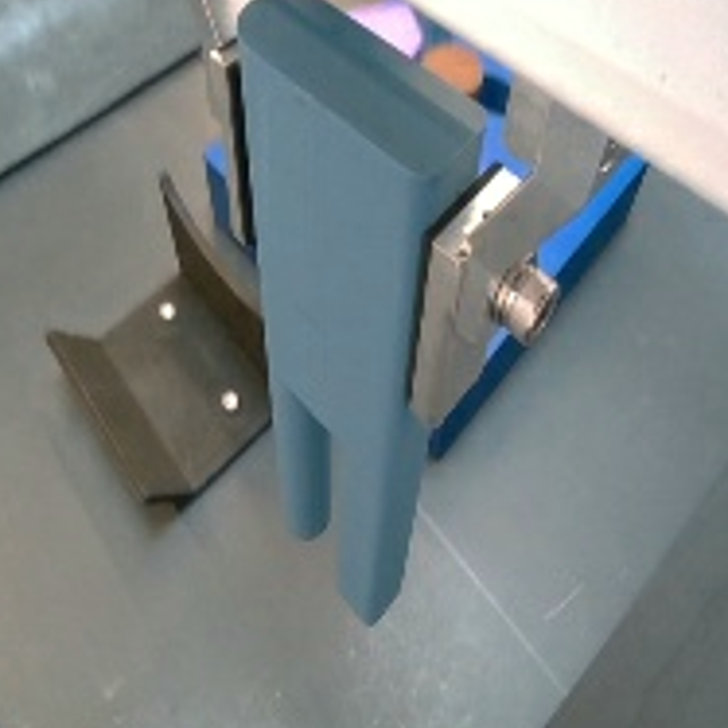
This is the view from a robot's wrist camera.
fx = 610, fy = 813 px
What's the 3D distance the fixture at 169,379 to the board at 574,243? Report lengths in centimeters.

27.5 cm

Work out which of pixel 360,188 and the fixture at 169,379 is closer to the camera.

pixel 360,188

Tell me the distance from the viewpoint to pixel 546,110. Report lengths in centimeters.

9.2 cm

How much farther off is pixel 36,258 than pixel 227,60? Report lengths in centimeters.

32.3 cm

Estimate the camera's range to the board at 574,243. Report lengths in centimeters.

40.7 cm

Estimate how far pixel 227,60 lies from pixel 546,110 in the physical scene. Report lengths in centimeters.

7.1 cm

